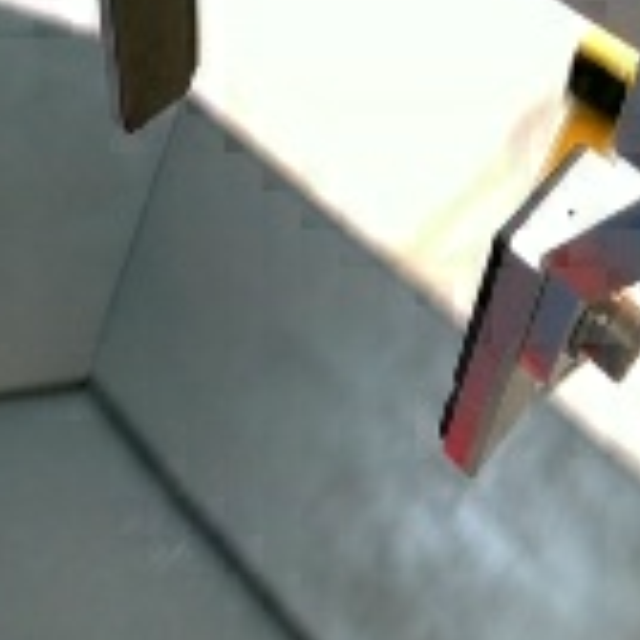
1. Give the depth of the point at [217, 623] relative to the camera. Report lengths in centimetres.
43 cm
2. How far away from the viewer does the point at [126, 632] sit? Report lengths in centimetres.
39 cm
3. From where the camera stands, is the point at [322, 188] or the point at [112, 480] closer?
the point at [112, 480]
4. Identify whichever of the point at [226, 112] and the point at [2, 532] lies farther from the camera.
the point at [226, 112]
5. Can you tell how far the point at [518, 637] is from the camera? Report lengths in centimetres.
44 cm
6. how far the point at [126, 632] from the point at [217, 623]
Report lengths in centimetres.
6 cm
